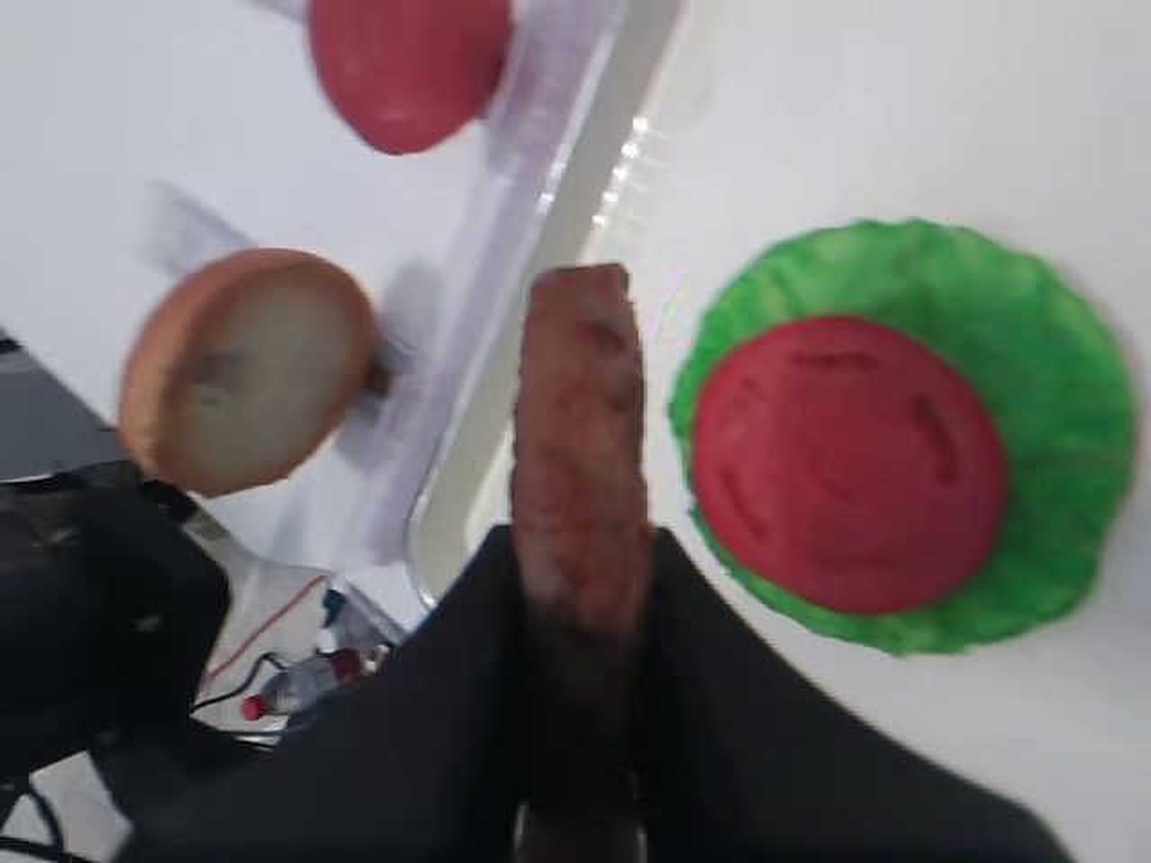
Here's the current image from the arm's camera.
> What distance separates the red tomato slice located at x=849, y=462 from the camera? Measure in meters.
It's roughly 0.235m from the lens.
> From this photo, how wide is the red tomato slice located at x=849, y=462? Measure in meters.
I'd put it at 0.084m.
